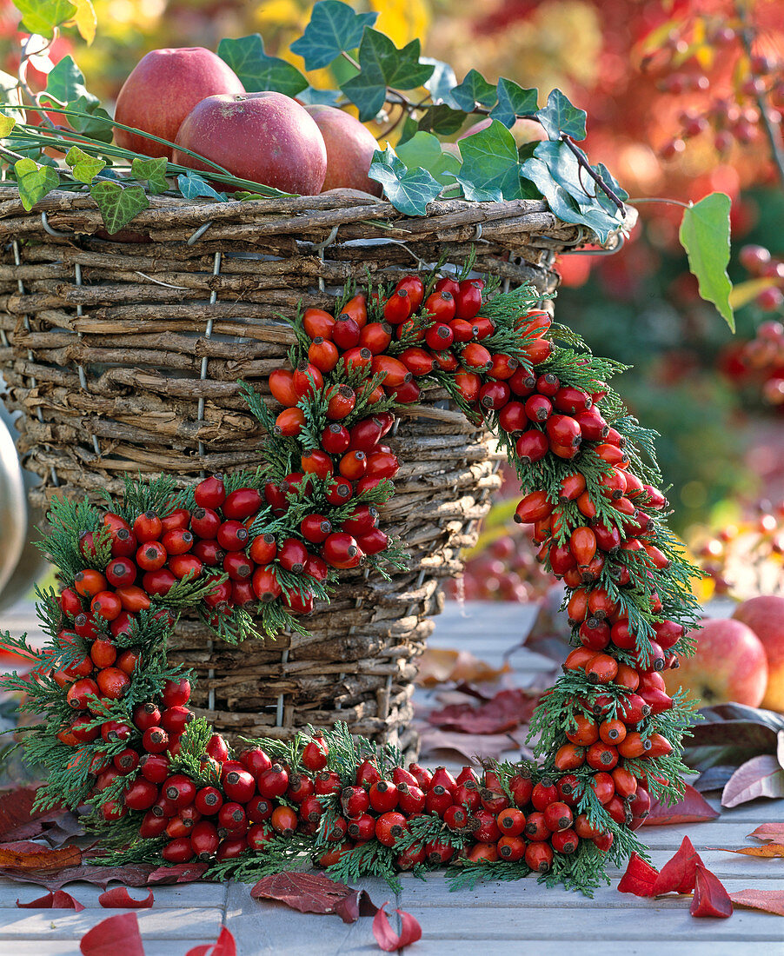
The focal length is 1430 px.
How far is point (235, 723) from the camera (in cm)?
69.9
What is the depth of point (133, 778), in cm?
63.8
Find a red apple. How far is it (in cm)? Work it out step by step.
Location: (256, 141)
Opposite edges: (183, 122), (325, 158)
Span in the image = sqrt((325 - 183)^2 + (158 - 122)^2) = 146 px
True span: about 6.7 cm
Distance = focal length * true span / span in the image = 1430 * 6.7 / 146 = 65.6 cm
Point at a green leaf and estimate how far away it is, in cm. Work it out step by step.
Location: (709, 249)
Opposite edges: (703, 199), (733, 331)
Span in the image = sqrt((733 - 703)^2 + (331 - 199)^2) = 135 px
True span: about 6.7 cm
Distance = focal length * true span / span in the image = 1430 * 6.7 / 135 = 71.0 cm
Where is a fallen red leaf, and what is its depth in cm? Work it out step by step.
Location: (488, 713)
Opposite edges: (430, 723), (535, 705)
Span in the image = sqrt((535 - 430)^2 + (723 - 705)^2) = 107 px
True span: about 6.4 cm
Distance = focal length * true span / span in the image = 1430 * 6.4 / 107 = 85.5 cm
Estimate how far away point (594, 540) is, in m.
0.653
